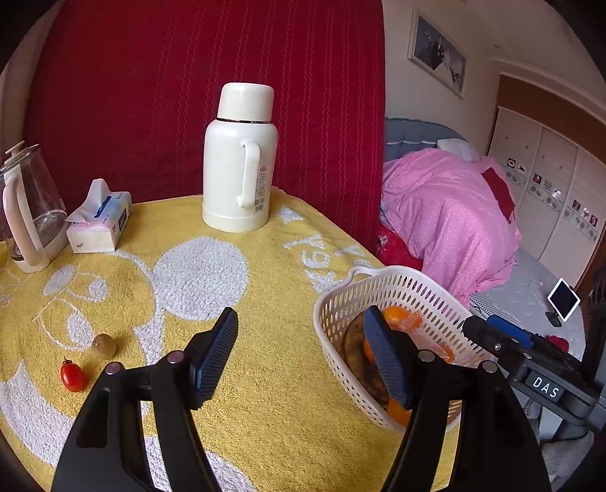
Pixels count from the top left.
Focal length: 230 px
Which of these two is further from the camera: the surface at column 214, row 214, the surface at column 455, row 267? the surface at column 455, row 267
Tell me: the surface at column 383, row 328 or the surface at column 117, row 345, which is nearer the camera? the surface at column 383, row 328
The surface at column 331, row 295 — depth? approx. 20.4 centimeters
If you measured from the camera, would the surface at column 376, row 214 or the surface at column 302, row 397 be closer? the surface at column 302, row 397
